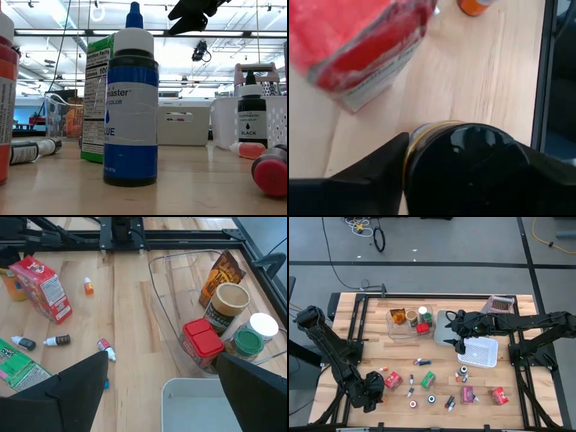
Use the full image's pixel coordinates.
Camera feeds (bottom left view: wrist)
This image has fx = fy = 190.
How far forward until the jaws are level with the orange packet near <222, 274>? About 31.2 cm along the axis.
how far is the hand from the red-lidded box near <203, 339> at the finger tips The gap is 21.6 cm.
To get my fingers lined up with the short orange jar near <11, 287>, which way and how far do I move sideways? It's 29.9 cm left.
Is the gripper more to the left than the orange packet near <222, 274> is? yes
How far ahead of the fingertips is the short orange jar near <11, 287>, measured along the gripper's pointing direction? 31.0 cm along the approach axis.
